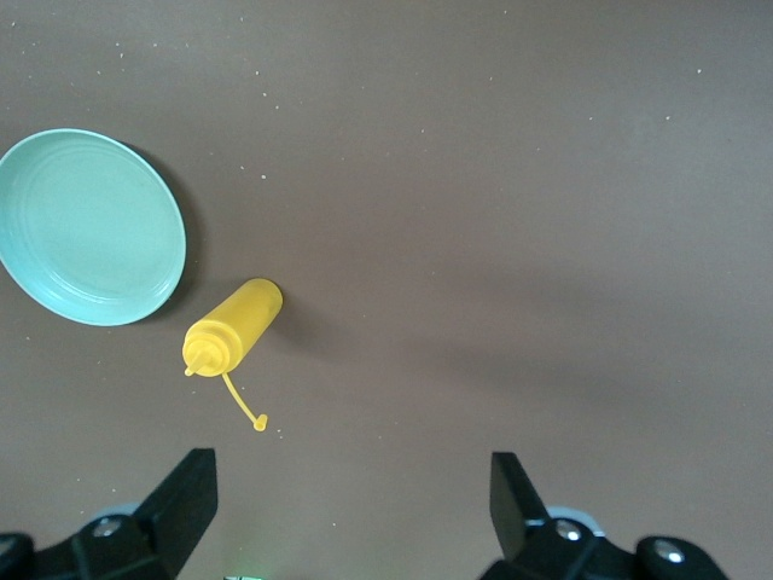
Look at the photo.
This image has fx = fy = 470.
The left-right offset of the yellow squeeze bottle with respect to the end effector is 4.7 inches left.
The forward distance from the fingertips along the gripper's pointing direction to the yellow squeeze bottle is 7.9 inches.
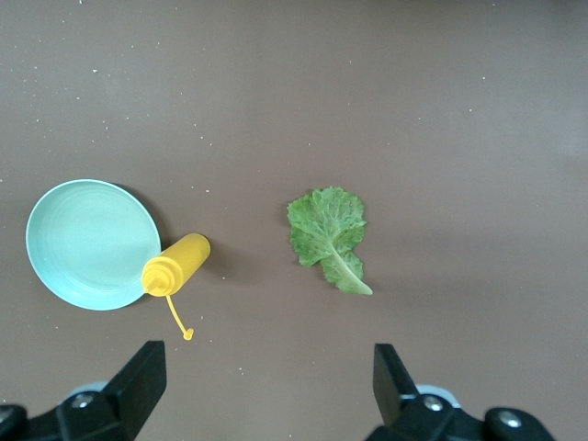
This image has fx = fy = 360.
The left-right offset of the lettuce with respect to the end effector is 2.3 inches right.
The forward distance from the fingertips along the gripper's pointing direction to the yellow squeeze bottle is 9.0 inches.
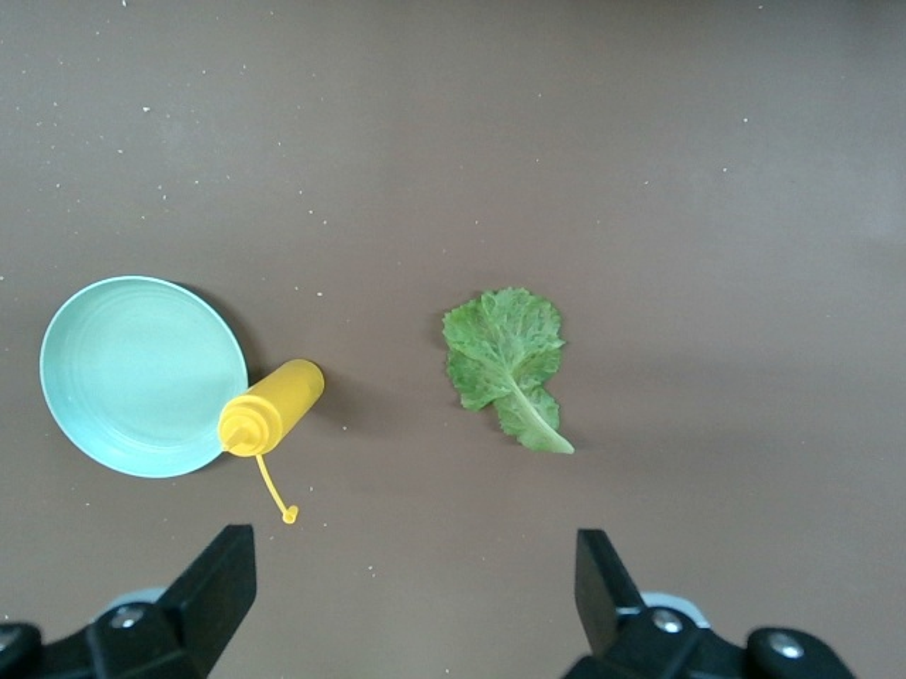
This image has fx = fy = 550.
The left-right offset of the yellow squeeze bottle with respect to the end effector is 5.1 inches left.
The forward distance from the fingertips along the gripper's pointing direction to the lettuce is 14.0 inches.
